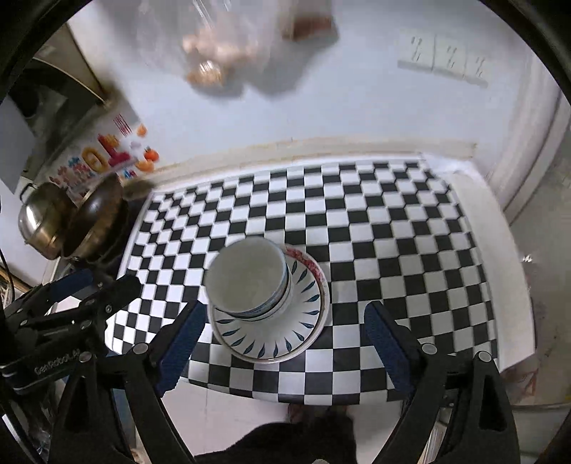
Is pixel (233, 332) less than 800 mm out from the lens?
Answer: yes
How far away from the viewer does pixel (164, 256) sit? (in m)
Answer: Estimated at 0.491 m.
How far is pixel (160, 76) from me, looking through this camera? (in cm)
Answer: About 34.5 cm from the camera.
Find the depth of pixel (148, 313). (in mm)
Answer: Roughly 416 mm from the viewpoint.
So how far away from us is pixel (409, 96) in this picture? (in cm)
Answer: That's 36.4 cm.
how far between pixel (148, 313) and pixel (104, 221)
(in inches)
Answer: Around 10.6 in.
